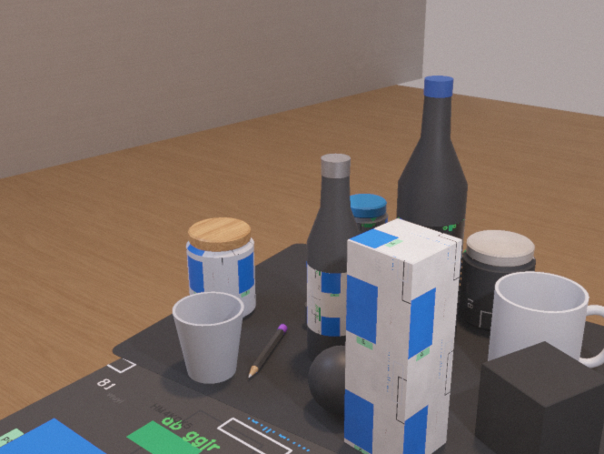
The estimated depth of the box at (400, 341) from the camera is 637 millimeters.
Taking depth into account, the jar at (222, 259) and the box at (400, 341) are 320 millimeters apart.
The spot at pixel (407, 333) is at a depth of 628 millimeters.
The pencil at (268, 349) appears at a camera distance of 863 millimeters.
